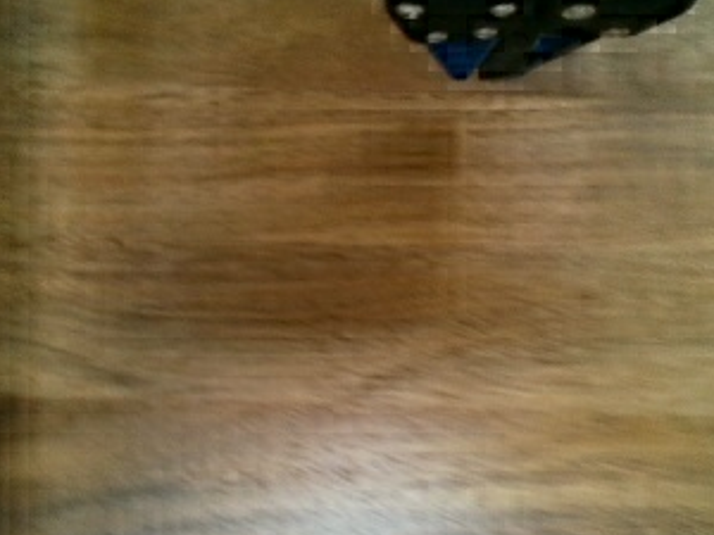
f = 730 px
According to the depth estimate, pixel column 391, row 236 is 7.9 in from the camera.
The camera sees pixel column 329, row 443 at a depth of 7.4 in.
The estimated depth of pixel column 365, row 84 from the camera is 8.2 in.
